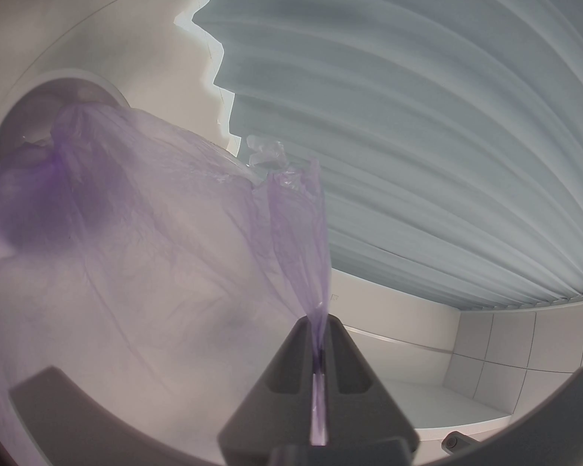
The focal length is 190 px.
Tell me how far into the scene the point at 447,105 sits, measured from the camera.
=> I'd estimate 12.0 in.
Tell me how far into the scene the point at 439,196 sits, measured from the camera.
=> I'd estimate 23.2 in.
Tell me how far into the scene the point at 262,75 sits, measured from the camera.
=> I'd estimate 17.2 in.
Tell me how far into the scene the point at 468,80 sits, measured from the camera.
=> I'd estimate 8.0 in.
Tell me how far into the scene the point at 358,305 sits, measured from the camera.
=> I'd estimate 85.9 in.
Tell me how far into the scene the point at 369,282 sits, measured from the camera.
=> I'd estimate 87.3 in.
